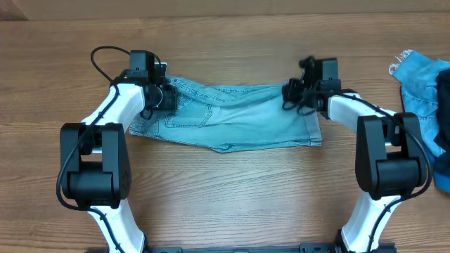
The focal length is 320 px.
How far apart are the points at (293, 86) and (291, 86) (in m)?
0.007
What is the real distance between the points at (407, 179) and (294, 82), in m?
0.430
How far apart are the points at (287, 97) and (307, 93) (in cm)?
5.8
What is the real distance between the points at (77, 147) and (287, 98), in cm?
56.2
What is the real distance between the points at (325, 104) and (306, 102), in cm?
12.5
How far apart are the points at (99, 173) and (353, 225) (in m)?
0.491
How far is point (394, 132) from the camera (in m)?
0.548
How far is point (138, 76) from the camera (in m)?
0.698
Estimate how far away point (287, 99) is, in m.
0.877
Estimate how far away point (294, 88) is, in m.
0.877
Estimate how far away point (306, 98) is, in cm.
84.7
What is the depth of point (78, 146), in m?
0.492
